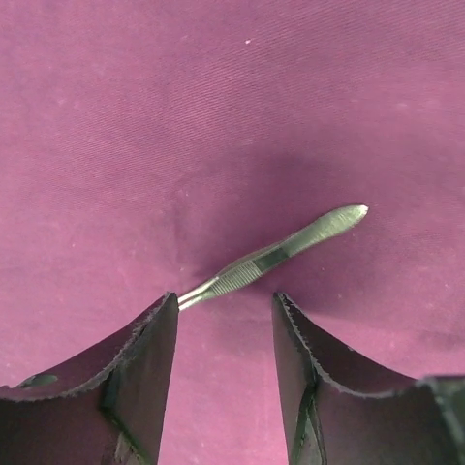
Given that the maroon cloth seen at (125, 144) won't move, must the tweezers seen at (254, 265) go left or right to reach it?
left

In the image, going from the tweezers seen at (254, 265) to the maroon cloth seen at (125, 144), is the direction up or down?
up

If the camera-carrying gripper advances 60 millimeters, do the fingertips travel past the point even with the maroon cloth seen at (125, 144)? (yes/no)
yes

